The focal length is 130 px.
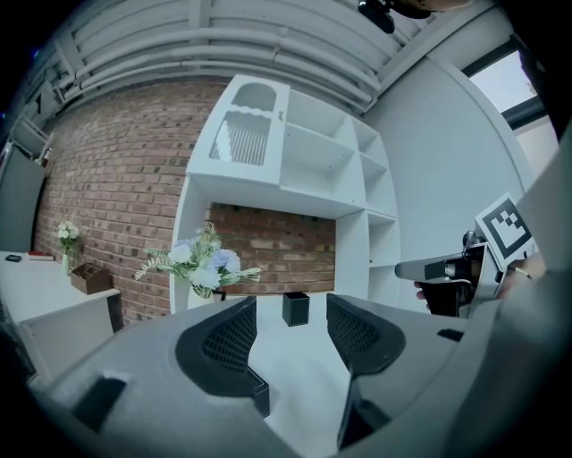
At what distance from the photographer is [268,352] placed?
0.999 feet

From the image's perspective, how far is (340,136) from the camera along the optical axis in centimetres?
72.1

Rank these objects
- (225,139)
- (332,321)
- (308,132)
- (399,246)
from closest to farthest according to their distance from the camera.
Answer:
(332,321), (225,139), (308,132), (399,246)

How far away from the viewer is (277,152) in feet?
1.408

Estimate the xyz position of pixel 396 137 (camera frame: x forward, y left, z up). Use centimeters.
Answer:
(88.7, -96.5, 83.3)

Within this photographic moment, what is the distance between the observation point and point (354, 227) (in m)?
0.614

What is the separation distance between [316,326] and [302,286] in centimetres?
27.4

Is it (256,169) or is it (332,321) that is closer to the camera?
(332,321)

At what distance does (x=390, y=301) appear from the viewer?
1.955ft

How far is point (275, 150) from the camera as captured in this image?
428 mm

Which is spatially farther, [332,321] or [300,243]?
[300,243]

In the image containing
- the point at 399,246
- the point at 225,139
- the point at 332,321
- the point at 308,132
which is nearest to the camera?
the point at 332,321

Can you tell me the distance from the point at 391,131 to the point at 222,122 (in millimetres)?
1423

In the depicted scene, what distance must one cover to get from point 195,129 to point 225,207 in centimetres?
59.1

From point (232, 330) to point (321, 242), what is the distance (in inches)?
30.22

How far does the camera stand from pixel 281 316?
533 mm

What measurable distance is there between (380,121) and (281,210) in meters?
1.469

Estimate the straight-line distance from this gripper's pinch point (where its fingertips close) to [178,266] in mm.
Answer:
249

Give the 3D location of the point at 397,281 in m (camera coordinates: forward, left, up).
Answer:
(0.587, -0.579, -0.280)

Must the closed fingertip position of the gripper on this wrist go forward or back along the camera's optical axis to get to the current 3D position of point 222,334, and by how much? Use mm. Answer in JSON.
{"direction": "back", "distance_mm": 58}

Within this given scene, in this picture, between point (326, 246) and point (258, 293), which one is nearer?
point (258, 293)

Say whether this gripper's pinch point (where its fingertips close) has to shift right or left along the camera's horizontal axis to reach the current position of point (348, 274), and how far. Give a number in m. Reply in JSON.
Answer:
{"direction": "right", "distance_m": 0.281}

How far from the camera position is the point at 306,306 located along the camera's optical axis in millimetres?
490

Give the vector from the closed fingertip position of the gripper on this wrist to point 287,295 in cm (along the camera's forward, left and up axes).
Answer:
(41.0, 1.6, -21.9)

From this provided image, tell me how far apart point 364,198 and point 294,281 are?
1.807ft

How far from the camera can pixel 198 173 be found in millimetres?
341

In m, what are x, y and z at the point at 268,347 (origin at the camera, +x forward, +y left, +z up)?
(0.329, 0.063, -0.357)
